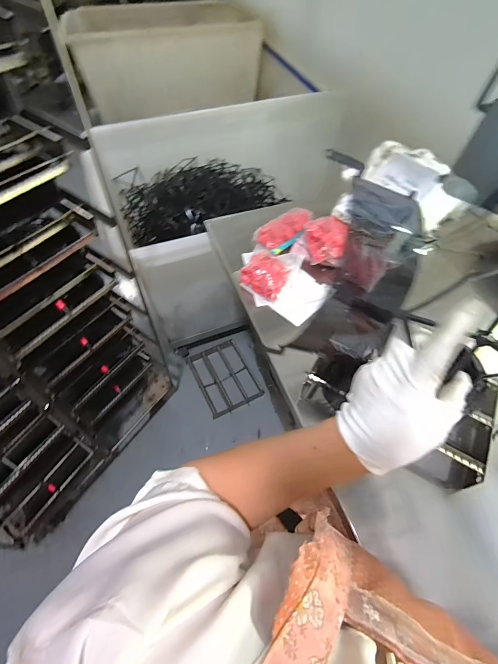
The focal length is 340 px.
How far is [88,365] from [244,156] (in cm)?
119.5

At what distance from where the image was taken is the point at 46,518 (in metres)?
1.11

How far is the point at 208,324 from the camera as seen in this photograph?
143.3cm

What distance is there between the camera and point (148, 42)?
206.4 cm

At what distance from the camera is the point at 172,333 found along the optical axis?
1409mm

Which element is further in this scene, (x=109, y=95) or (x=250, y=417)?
(x=109, y=95)

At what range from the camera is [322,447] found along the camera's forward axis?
32.5cm

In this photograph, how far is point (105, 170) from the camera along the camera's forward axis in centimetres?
143.8

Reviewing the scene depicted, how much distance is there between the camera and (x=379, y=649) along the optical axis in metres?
0.22

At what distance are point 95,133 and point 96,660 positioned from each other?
166.2cm

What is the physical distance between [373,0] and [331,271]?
1.26m

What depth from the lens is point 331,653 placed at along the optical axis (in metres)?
0.20

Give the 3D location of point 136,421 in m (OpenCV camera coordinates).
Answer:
(-0.456, 0.362, 1.360)

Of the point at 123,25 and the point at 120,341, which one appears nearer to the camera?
the point at 120,341

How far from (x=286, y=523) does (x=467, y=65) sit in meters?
1.59

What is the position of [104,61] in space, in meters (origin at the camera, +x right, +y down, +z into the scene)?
(-0.879, -1.652, 2.046)

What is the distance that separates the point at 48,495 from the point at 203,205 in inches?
44.50

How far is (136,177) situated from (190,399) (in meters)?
1.03

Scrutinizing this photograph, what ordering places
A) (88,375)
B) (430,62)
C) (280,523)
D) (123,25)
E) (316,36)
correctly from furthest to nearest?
1. (123,25)
2. (316,36)
3. (430,62)
4. (88,375)
5. (280,523)

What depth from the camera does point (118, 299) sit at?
1009 mm

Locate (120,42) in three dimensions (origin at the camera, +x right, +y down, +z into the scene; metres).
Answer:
(-0.776, -1.747, 2.023)

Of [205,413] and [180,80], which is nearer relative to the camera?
[205,413]

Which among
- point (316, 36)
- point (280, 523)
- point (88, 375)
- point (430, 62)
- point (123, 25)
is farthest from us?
point (123, 25)
